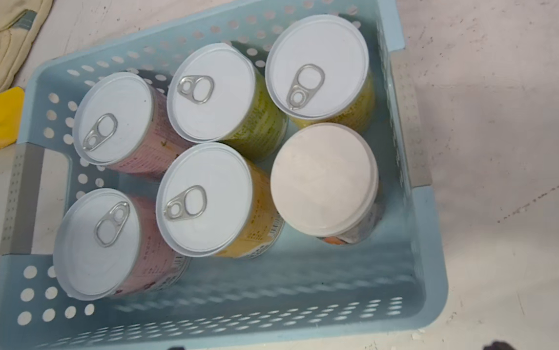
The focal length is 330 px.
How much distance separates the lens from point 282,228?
0.913 feet

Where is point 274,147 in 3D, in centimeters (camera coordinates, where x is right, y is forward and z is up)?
(-0.2, 29.1, 2.3)

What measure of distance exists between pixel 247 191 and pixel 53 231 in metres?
0.26

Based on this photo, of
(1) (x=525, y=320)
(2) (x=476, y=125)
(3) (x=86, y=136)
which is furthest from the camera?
(3) (x=86, y=136)

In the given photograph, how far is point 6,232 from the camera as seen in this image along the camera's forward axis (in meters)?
0.27

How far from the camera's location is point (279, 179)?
20.8 centimetres

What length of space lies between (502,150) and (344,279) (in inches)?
5.97

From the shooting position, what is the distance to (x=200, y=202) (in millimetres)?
244

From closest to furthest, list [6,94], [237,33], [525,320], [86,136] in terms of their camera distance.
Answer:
[525,320] → [237,33] → [86,136] → [6,94]

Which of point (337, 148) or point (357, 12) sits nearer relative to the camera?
point (337, 148)

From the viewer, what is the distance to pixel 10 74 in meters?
0.45

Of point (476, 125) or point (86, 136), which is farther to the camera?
point (86, 136)

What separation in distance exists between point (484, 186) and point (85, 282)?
30.0cm

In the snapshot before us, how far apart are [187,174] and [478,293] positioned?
0.22 m

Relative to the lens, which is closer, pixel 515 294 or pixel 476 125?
pixel 515 294

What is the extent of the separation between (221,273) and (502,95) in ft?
0.88

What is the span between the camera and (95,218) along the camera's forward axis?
0.906 ft

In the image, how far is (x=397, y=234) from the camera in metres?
0.24

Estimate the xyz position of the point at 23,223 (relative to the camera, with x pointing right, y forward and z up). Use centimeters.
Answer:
(-18.4, 27.7, -3.3)

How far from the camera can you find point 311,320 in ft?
0.63

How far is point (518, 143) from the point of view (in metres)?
0.22

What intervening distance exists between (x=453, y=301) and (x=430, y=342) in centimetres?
3.2

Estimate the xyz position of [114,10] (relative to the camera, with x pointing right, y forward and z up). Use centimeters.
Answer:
(-18.9, 42.7, 18.1)
